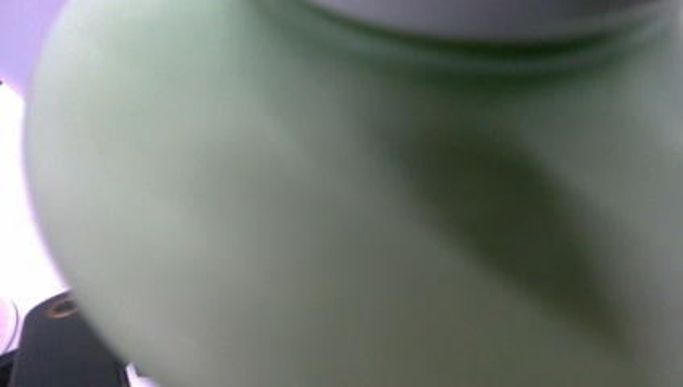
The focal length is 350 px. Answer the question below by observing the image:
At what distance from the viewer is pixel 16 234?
9.60 inches

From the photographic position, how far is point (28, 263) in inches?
9.18

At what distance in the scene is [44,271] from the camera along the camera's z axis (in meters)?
0.230

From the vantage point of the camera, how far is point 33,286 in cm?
22.5
